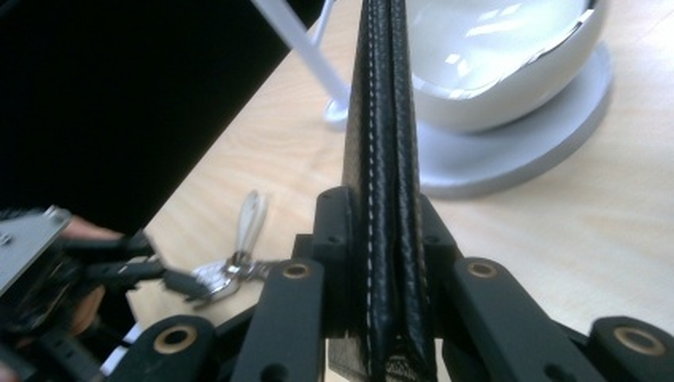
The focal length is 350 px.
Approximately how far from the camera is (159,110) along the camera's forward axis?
2.273ft

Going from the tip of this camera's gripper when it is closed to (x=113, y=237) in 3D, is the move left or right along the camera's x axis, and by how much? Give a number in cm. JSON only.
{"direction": "left", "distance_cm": 17.0}

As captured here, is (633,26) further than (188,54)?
No

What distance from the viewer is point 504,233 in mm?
202

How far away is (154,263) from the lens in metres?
0.25

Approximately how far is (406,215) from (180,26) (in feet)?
2.54

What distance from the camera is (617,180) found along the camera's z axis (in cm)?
18.5

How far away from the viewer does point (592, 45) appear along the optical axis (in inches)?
6.95

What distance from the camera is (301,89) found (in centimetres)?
47.7

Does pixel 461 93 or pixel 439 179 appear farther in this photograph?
pixel 439 179

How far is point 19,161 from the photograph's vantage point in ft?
1.83

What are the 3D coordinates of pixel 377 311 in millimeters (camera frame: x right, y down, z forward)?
(8, 22, 63)

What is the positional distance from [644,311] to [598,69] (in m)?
0.15

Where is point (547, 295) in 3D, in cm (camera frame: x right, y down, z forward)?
(10.6, 5.2, 17.2)

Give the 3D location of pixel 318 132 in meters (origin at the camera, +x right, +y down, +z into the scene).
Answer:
(-0.020, -0.064, 0.384)

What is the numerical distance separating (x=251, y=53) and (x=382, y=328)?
86.2 cm

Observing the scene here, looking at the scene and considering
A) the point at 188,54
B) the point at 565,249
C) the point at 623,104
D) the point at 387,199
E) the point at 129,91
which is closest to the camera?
the point at 387,199

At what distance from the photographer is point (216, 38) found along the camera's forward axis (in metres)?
0.75

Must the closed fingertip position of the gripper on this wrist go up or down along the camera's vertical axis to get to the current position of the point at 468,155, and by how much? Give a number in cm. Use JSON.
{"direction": "up", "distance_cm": 3.1}

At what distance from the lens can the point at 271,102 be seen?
508mm

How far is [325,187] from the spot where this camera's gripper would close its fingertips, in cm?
21.0

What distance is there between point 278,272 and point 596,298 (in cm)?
16.4

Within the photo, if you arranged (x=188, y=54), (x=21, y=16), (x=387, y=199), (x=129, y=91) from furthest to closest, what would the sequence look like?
(x=188, y=54) > (x=129, y=91) > (x=21, y=16) > (x=387, y=199)

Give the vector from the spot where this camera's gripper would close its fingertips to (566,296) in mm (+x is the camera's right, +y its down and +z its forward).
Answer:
(103, 45, 55)

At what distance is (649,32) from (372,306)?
288 mm

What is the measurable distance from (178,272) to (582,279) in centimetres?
25.0

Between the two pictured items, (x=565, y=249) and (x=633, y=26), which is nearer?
(x=565, y=249)
